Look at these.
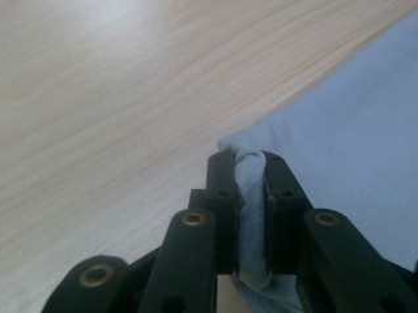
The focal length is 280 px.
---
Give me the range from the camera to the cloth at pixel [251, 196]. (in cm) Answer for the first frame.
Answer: 9.4 cm.
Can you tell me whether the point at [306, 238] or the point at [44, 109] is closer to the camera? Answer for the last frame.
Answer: The point at [306, 238].
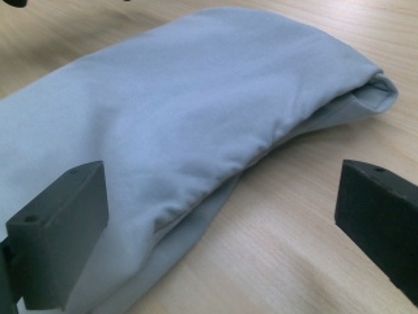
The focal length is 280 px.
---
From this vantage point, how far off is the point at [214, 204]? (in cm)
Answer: 14.8 cm.
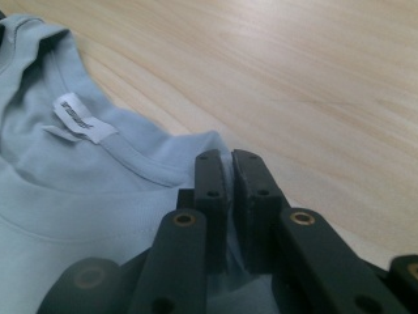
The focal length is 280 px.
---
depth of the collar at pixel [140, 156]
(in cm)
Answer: 12.3 cm.
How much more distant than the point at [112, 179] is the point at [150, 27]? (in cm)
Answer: 7.6 cm.
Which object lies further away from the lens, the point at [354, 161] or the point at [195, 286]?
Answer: The point at [354, 161].
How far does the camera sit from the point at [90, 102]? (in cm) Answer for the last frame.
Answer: 16.0 cm.
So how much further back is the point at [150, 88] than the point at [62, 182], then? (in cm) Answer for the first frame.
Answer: 2.8 cm.
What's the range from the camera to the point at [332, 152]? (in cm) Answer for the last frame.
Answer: 13.2 cm.
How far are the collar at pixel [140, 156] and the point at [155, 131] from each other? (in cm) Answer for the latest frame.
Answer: 1.8 cm.
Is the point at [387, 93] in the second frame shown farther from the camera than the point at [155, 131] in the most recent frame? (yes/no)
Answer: Yes.
